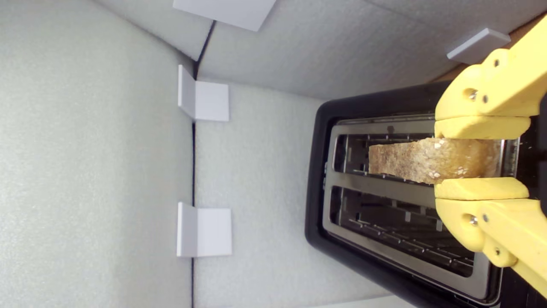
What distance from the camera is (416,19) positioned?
0.451 m

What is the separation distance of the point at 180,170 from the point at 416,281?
323 millimetres

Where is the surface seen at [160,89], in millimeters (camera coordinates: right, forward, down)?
(-144, 449, -98)

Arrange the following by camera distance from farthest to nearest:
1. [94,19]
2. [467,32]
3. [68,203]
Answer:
1. [467,32]
2. [94,19]
3. [68,203]

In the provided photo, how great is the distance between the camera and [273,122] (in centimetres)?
58.2

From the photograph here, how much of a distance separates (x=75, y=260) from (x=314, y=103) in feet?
1.579

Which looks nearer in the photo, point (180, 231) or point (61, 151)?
point (61, 151)

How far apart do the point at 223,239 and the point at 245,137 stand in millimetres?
174

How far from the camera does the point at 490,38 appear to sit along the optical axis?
0.484 meters

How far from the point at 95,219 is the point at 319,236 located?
28.4cm

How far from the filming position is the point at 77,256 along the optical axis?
0.944 feet

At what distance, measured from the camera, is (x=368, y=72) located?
0.569 meters

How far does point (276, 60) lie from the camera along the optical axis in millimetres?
521

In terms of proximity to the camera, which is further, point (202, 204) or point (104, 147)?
point (202, 204)

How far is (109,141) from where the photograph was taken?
34.7 centimetres

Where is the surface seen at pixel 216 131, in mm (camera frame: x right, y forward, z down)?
(-79, 533, -48)

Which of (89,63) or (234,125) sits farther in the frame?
(234,125)

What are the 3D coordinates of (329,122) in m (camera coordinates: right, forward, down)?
(0.089, 0.447, -0.053)

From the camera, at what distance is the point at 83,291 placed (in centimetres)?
28.4

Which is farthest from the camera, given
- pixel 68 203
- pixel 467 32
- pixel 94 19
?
pixel 467 32

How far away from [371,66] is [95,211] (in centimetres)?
46.7

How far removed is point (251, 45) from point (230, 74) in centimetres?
8.0

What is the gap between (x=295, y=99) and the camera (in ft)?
2.027
